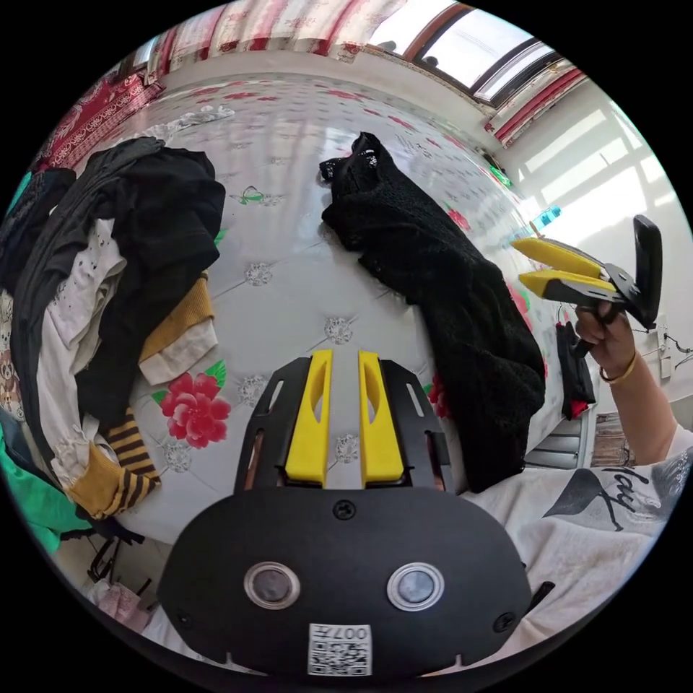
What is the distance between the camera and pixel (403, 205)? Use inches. Pixel (403, 205) sits about 11.6 in away.
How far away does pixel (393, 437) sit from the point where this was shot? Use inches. Approximately 2.9 in.
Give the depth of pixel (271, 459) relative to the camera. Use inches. It's roughly 2.5 in from the lens.
